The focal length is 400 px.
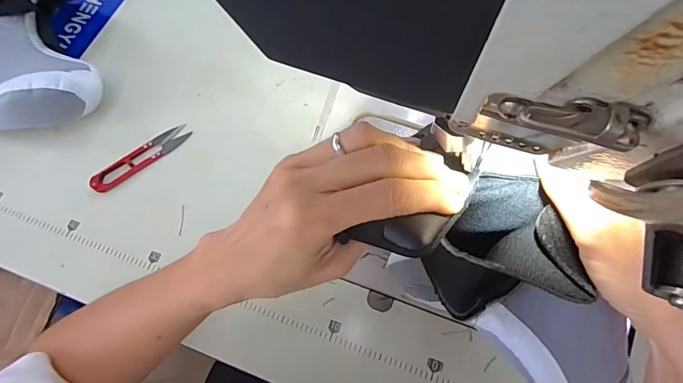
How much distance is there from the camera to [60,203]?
0.44 metres

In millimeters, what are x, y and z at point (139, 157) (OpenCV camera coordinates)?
(-228, -38, 457)

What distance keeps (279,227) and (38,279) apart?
358 mm

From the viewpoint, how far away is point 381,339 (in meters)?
0.39

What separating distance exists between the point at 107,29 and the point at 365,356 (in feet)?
1.71

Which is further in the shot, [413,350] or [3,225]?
[3,225]

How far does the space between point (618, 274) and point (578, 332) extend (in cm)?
6.3

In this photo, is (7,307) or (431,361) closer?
(431,361)

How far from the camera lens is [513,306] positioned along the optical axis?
0.771 feet

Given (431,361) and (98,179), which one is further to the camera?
(98,179)

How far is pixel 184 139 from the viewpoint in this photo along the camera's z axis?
470mm

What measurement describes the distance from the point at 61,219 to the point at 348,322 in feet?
1.07

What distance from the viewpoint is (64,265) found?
41.6 centimetres

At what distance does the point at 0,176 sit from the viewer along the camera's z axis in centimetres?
45.3

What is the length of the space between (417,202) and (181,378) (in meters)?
1.12

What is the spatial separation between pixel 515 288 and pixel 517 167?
71mm

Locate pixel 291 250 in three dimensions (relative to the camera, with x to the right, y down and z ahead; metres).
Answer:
(-0.025, 0.029, 0.199)

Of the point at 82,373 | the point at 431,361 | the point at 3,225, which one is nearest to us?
the point at 82,373

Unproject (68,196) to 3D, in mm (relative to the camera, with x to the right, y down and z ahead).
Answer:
(-301, 6, 447)

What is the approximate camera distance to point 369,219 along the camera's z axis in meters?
0.20

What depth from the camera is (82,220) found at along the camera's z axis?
0.44 m

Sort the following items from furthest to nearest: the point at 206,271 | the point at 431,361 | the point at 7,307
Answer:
the point at 7,307 → the point at 431,361 → the point at 206,271

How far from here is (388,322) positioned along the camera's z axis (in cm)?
39.5
